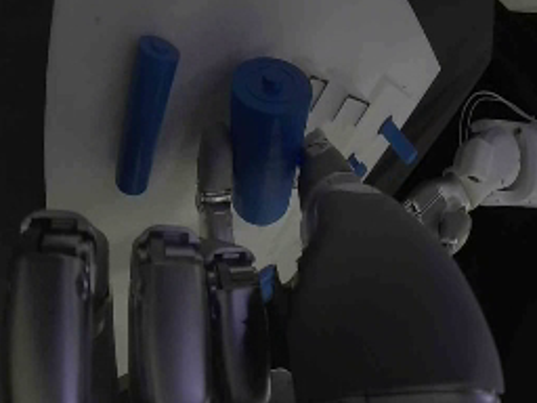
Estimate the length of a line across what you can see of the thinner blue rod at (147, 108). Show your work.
Real span: about 5.0 cm
Edges: (134, 193), (159, 37)
Span in pixels = sqrt((159 - 134)^2 + (193 - 37)^2) = 158 px
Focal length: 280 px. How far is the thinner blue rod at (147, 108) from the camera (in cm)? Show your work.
Distance = focal length * real span / span in pixels = 280 * 5.0 / 158 = 8.9 cm
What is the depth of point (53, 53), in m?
0.07
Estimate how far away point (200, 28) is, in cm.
9.6
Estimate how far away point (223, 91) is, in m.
0.12
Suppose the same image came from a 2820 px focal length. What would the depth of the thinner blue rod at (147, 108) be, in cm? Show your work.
Distance = focal length * real span / span in pixels = 2820 * 5.0 / 158 = 89.2 cm
